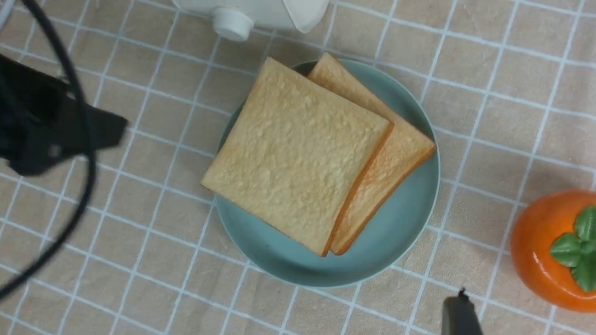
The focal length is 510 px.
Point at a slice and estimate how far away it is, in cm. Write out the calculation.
Pixel: (305, 139)
Opposite edges: (263, 219), (330, 92)
Size in pixels = sqrt((330 - 263)^2 + (219 - 92)^2) = 144 px
True size: about 11.1 cm
Depth = focal length * true size / size in pixels = 510 * 11.1 / 144 = 39.3 cm
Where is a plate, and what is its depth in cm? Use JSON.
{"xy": [285, 259], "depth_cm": 42.2}
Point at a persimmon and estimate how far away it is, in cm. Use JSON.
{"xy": [582, 247], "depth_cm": 33.4}
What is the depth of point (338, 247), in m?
0.398
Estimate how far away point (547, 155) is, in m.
0.396
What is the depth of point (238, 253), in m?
0.434
